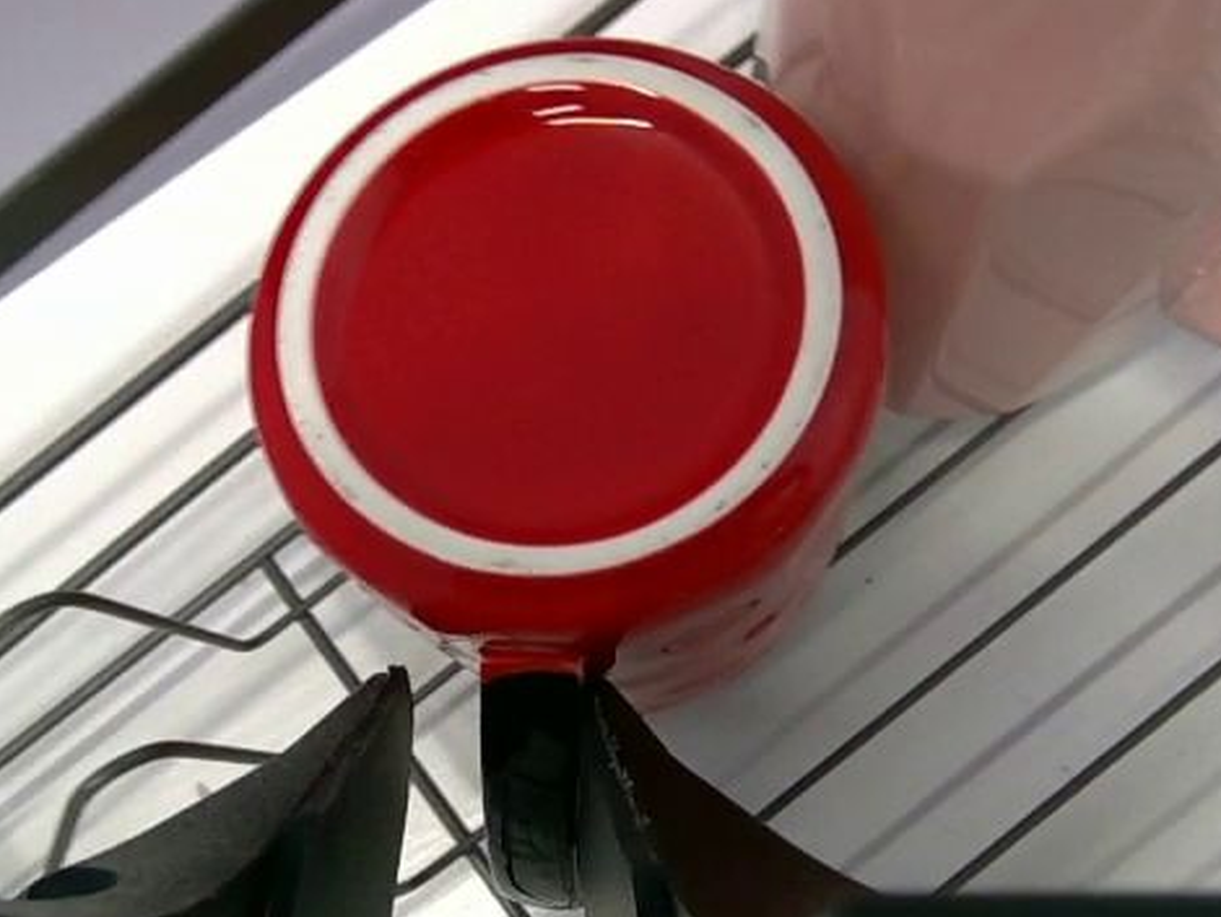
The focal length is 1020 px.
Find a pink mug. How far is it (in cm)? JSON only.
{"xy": [1061, 120], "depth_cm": 11.6}
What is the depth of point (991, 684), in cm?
20.6
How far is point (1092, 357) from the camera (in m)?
0.182
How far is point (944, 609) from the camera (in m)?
0.210
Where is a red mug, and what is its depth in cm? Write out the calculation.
Pixel: (570, 328)
Edge pixels: (351, 573), (881, 280)
Span in pixels = sqrt((881 - 351)**2 + (573 - 280)**2) = 606 px
Actual span ~ 7.3 cm
Distance from the camera = focal length * actual span / span in pixels = 1020 * 7.3 / 606 = 12.3 cm
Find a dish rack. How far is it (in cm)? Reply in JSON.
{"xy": [1071, 666], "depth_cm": 20.4}
